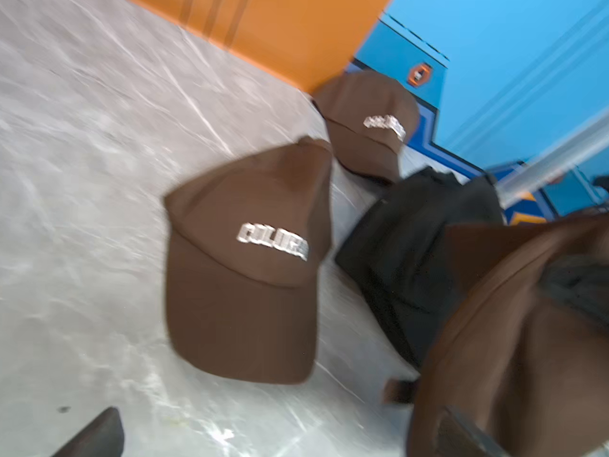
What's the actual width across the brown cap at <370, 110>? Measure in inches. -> approximately 6.7 inches
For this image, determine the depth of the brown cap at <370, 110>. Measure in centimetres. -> approximately 54.3 centimetres
